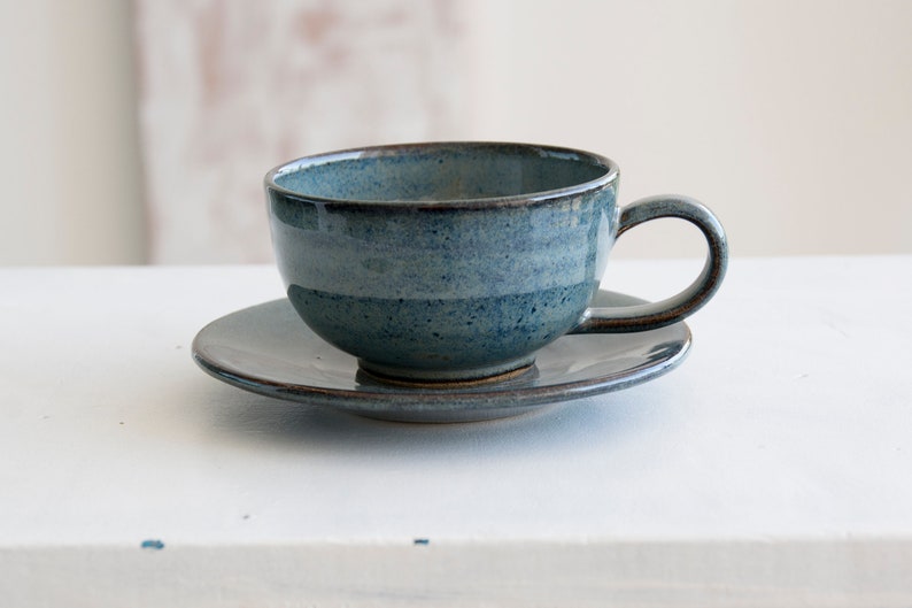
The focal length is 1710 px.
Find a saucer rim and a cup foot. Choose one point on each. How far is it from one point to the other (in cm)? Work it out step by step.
Saucer rim: pixel (439, 397), depth ≈ 47.8 cm
Cup foot: pixel (446, 376), depth ≈ 51.4 cm
Gap across the image ≈ 0.5 cm
Depth gap = 51.4 - 47.8 = 3.6 cm
Total distance = √(gap across the image² + depth gap²) = √(0.5² + 3.6²) = 3.6 cm
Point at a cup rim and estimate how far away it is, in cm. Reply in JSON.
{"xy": [453, 202], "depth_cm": 47.5}
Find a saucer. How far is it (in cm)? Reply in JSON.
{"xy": [341, 384], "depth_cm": 51.0}
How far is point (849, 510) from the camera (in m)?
0.45
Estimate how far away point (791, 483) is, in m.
0.47
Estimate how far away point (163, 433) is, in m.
0.51
